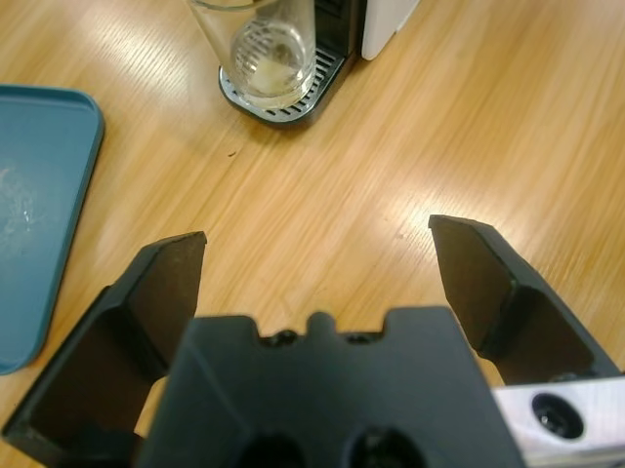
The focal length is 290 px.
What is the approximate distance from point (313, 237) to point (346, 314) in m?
0.065

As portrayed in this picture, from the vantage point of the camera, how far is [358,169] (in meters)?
0.235

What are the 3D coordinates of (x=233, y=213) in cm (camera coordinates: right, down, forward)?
(-6.9, -3.2, 23.4)

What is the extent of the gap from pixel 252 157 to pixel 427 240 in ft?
0.513

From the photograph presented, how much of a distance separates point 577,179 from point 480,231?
0.694 feet

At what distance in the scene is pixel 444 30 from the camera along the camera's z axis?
249mm

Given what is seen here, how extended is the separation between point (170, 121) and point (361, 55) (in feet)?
0.553

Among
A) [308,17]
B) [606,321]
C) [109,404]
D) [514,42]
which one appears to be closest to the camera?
[109,404]

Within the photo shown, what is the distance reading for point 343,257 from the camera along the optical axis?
0.740ft

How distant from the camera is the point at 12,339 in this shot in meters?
0.224

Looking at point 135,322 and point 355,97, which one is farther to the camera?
point 355,97

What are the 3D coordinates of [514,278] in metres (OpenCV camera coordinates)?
(0.050, 0.006, 0.073)

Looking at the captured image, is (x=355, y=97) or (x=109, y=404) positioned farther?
(x=355, y=97)

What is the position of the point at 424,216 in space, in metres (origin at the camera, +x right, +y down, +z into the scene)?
(0.083, -0.028, 0.228)

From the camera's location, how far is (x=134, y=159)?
9.59 inches

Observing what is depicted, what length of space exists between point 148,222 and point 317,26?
0.648 feet

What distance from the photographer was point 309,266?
226 mm

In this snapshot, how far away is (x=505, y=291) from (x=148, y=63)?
0.323m

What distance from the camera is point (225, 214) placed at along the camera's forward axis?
234mm

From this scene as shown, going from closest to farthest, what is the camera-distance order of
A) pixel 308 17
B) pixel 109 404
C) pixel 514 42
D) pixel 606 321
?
pixel 109 404
pixel 308 17
pixel 606 321
pixel 514 42

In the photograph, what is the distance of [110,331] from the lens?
7.0 centimetres

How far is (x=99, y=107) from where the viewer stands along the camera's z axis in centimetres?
24.3

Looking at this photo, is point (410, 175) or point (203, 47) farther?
point (203, 47)
